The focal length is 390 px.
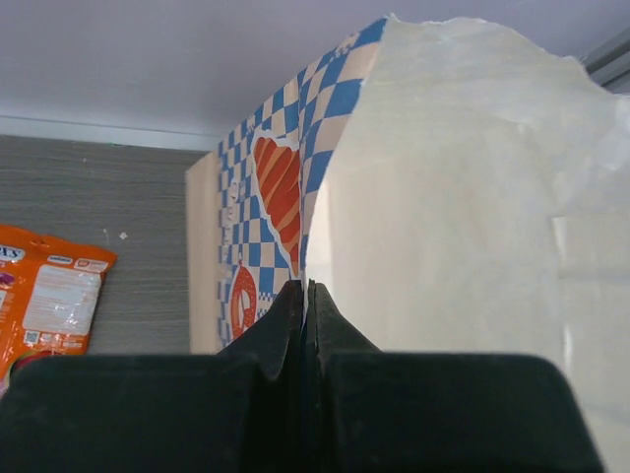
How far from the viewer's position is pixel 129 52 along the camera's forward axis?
1.103ft

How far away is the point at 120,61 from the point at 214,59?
0.084m

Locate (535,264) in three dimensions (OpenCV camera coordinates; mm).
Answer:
(197, 21, 334)

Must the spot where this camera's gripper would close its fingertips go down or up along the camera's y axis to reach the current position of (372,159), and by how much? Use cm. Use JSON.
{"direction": "up", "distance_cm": 8.1}

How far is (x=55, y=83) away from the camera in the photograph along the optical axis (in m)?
0.373

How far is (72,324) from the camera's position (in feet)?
1.245

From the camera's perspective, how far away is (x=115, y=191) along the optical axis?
1.429ft

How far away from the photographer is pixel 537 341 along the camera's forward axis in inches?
13.01

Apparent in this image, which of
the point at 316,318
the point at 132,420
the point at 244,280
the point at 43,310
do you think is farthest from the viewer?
the point at 43,310

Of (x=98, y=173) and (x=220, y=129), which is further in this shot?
(x=220, y=129)

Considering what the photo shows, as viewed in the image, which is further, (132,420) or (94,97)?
(94,97)

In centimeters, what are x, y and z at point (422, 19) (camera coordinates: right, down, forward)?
(9.2, -18.1, 31.3)

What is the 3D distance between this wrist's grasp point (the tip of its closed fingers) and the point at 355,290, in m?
0.164

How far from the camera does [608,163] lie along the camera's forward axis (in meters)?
0.306

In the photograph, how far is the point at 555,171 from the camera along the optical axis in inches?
12.67

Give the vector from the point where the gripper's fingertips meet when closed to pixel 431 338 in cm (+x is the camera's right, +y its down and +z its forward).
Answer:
(10.3, 6.3, 17.1)

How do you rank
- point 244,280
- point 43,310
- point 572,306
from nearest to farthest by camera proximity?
point 244,280
point 572,306
point 43,310

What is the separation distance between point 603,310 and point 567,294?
1.11 inches

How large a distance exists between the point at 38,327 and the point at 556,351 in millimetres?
477

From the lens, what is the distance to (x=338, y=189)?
0.991 ft

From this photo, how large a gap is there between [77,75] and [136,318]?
0.819ft

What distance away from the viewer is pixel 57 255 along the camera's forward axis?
1.283 ft

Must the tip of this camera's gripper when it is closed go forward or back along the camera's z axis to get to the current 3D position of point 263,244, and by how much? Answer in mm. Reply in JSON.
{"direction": "forward", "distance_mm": 35}

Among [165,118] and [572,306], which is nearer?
[572,306]

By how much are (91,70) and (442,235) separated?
35.2cm

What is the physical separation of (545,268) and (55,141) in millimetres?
516

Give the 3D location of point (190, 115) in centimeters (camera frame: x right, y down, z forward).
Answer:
(-13.7, -14.4, 44.4)
